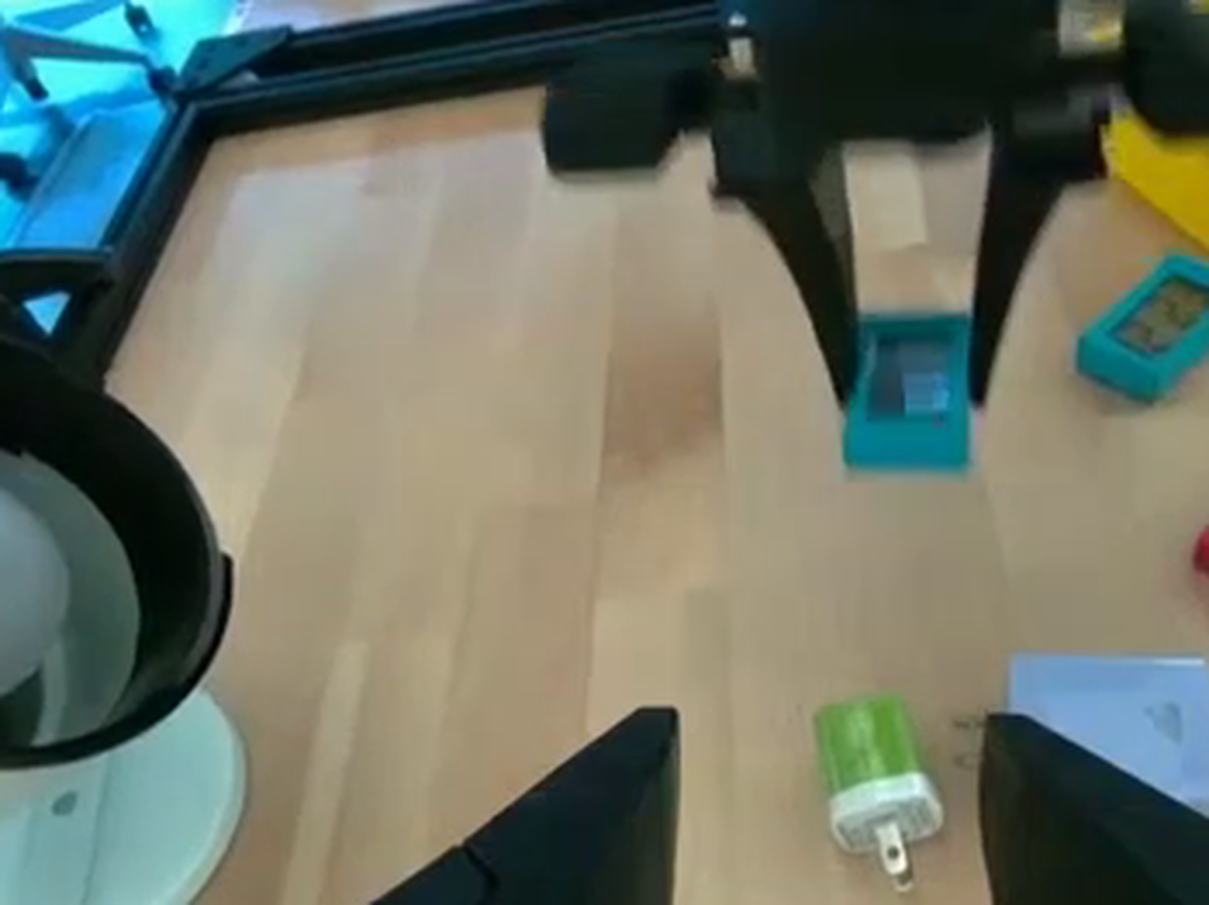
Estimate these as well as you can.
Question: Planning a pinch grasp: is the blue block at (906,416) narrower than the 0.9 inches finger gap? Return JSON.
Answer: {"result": false}

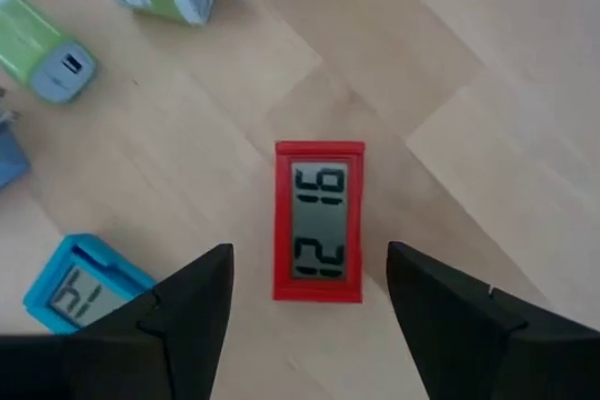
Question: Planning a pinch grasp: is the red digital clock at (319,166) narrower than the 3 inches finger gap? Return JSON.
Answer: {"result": true}

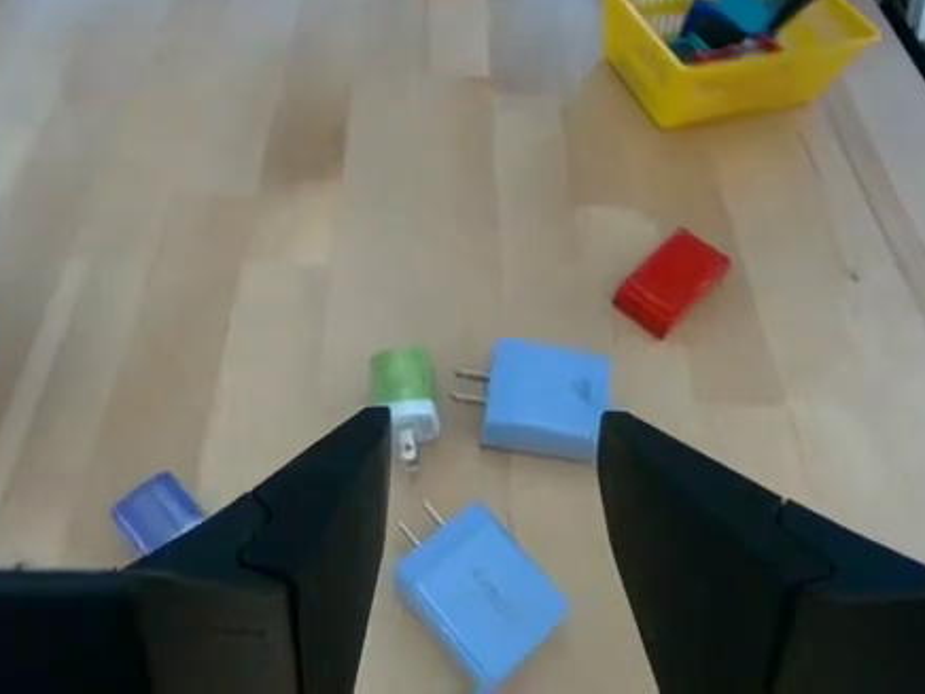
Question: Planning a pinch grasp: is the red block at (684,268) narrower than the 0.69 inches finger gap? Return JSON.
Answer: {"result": false}

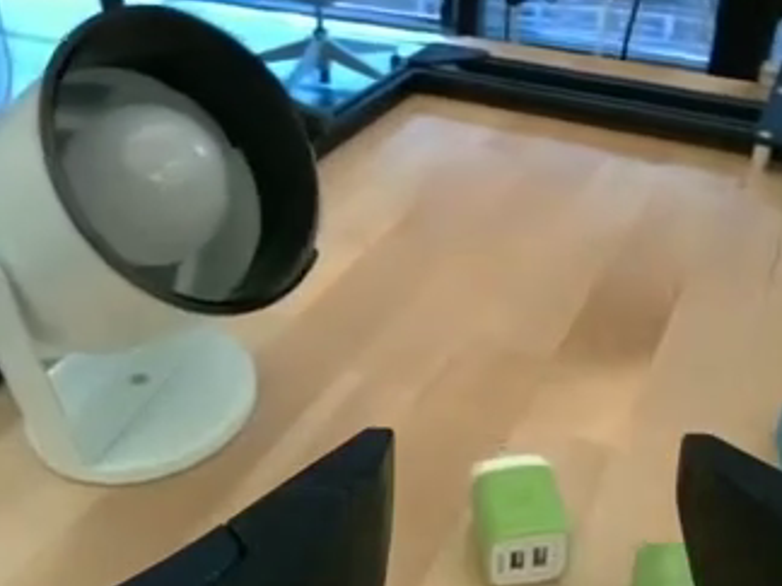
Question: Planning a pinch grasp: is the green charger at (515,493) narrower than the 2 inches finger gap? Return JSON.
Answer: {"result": true}

